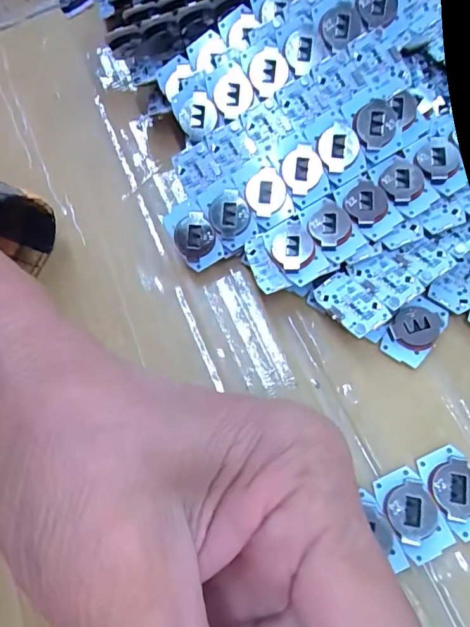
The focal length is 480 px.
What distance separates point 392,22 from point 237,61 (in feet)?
0.227

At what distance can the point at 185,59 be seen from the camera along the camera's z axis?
0.726 ft

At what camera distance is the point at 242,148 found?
0.696ft

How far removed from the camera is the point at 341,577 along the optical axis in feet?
0.317

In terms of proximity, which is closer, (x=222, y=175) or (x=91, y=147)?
(x=222, y=175)

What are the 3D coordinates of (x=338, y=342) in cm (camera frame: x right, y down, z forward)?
(4.4, 1.2, 20.1)

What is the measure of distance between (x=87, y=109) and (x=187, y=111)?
0.092 metres

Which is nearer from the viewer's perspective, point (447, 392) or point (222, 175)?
point (447, 392)

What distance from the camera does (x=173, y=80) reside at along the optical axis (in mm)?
221

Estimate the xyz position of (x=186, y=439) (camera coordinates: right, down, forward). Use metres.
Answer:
(-0.011, 0.028, 0.107)

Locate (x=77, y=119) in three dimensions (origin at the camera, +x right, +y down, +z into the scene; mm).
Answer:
(-92, -113, 278)

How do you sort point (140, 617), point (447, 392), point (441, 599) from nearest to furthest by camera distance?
point (140, 617)
point (441, 599)
point (447, 392)

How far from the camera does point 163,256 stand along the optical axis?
0.229 m

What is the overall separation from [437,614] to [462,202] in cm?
15.5

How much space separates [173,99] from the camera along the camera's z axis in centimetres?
21.8

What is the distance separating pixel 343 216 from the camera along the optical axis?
20.0cm

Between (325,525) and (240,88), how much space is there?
183 millimetres

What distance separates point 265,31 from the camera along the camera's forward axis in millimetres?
212

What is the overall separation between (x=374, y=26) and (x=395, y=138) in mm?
50

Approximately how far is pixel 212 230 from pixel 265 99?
62 mm

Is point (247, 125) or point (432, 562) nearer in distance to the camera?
point (432, 562)

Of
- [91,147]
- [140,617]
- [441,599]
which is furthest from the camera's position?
[91,147]

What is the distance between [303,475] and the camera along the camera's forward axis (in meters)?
0.103
